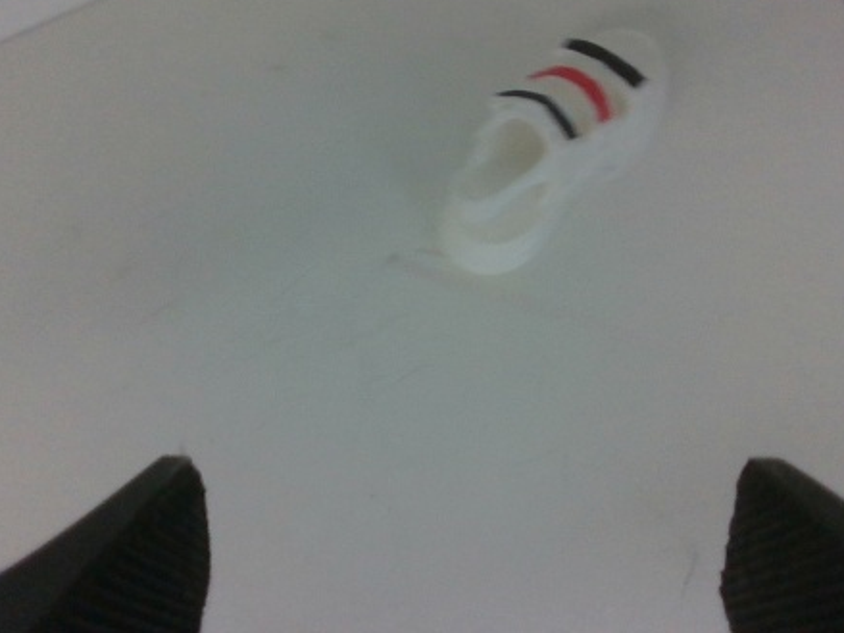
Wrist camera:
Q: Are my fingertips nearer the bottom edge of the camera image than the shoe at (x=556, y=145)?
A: yes
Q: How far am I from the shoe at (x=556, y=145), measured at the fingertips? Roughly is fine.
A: 0.25 m
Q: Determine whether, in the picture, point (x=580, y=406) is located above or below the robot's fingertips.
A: above
